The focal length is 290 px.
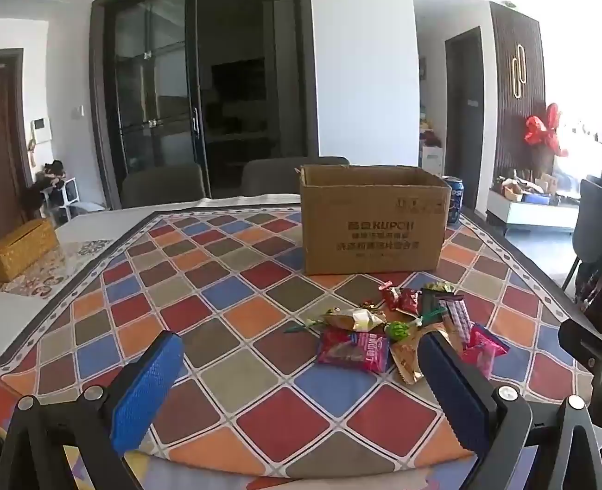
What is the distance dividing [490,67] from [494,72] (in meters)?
0.089

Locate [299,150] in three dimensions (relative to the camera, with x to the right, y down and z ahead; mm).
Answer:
(-11, -587, 1708)

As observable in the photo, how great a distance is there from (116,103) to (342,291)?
6.723 feet

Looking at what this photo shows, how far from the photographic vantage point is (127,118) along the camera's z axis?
1599 mm

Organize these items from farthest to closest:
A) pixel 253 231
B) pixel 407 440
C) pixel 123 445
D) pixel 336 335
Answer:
pixel 253 231 > pixel 336 335 > pixel 407 440 > pixel 123 445

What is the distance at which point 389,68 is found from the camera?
4.342 ft

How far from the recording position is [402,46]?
1.257 metres

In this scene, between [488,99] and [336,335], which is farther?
[488,99]

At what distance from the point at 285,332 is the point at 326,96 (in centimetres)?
142.4

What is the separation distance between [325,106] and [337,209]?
126.1 centimetres

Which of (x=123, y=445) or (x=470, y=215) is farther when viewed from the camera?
(x=470, y=215)

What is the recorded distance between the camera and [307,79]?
137.3 centimetres

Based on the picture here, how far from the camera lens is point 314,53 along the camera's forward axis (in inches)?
51.33

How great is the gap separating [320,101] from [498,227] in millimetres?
1968

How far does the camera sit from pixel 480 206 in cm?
253.4

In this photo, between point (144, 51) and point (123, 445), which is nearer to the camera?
point (123, 445)

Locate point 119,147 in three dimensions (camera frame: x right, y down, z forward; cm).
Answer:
(-129.8, -70.6, 166.3)

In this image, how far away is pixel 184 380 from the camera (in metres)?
0.274

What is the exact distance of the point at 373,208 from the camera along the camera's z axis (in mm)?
400

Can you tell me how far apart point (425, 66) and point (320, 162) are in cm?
381.7

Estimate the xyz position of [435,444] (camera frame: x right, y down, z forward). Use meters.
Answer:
(0.120, 0.175, 0.185)

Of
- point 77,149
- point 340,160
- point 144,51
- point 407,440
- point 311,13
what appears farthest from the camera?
point 77,149

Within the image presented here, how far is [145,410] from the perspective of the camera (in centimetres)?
6.8
